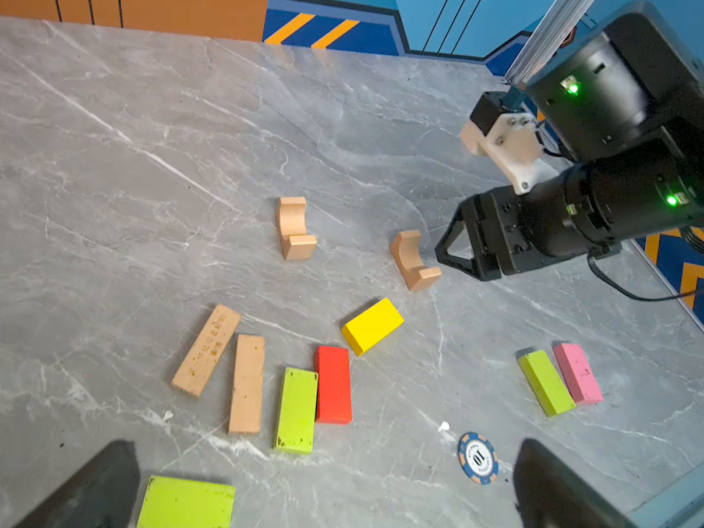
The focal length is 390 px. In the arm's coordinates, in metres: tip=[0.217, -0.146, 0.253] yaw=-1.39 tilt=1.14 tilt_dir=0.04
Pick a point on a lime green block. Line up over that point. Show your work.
Lime green block: pixel (186, 509)
Going straight down, the gripper lands at: (222, 527)
Gap right in the image ~ -0.026 m
Gap up in the image ~ 0.009 m
Image right, in the arm's axes = (cos(yaw), sin(yaw)) = (cos(-1.39), sin(-1.39)) = (0.180, -0.984)
Image up, in the arm's axes = (-sin(yaw), cos(yaw)) = (0.984, 0.180)
Move = gap right * image right + gap up * image up = -0.026 * (0.180, -0.984) + 0.009 * (0.984, 0.180) = (0.004, 0.027) m
Target = tip + move = (0.217, -0.146) + (0.004, 0.027) = (0.221, -0.119) m
Distance to move = sqrt(0.004**2 + 0.027**2) = 0.027 m
Lined up already (within 0.02 m)? 0.027 >= 0.02, so no
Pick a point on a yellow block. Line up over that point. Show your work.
Yellow block: pixel (365, 331)
Going straight down, the gripper lands at: (222, 527)
Gap right in the image ~ 0.116 m
Gap up in the image ~ 0.149 m
Image right, in the arm's axes = (cos(yaw), sin(yaw)) = (cos(-1.39), sin(-1.39)) = (0.180, -0.984)
Image up, in the arm's axes = (-sin(yaw), cos(yaw)) = (0.984, 0.180)
Move = gap right * image right + gap up * image up = 0.116 * (0.180, -0.984) + 0.149 * (0.984, 0.180) = (0.167, -0.087) m
Target = tip + move = (0.217, -0.146) + (0.167, -0.087) = (0.384, -0.233) m
Distance to move = sqrt(0.167**2 + (-0.087)**2) = 0.188 m
Lined up already (within 0.02 m)? 0.188 >= 0.02, so no
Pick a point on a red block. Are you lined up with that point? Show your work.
Red block: pixel (334, 372)
Going straight down, the gripper lands at: (222, 527)
Gap right in the image ~ 0.083 m
Gap up in the image ~ 0.108 m
Image right, in the arm's axes = (cos(yaw), sin(yaw)) = (cos(-1.39), sin(-1.39)) = (0.180, -0.984)
Image up, in the arm's axes = (-sin(yaw), cos(yaw)) = (0.984, 0.180)
Move = gap right * image right + gap up * image up = 0.083 * (0.180, -0.984) + 0.108 * (0.984, 0.180) = (0.121, -0.062) m
Target = tip + move = (0.217, -0.146) + (0.121, -0.062) = (0.338, -0.208) m
Distance to move = sqrt(0.121**2 + (-0.062)**2) = 0.136 m
Lined up (within 0.02 m)? 0.136 >= 0.02, so no
